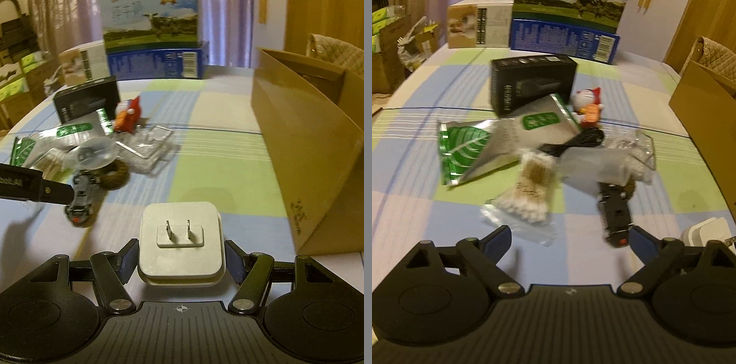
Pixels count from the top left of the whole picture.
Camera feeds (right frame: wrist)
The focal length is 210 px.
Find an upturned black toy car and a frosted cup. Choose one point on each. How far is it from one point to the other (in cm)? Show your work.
Upturned black toy car: at (614, 215), depth ≈ 21.0 cm
Frosted cup: at (593, 165), depth ≈ 22.8 cm
Gap across the image ≈ 5.6 cm
Depth gap = 22.8 − 21.0 = 1.8 cm
Total distance = √(gap across the image² + depth gap²) = √(5.6² + 1.8²) = 5.9 cm
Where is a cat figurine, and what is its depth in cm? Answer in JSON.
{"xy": [584, 105], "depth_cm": 30.3}
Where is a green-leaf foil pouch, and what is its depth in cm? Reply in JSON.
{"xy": [487, 143], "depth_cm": 21.9}
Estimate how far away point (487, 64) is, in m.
0.396
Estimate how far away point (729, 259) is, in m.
0.066
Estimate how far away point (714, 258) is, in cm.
7.3
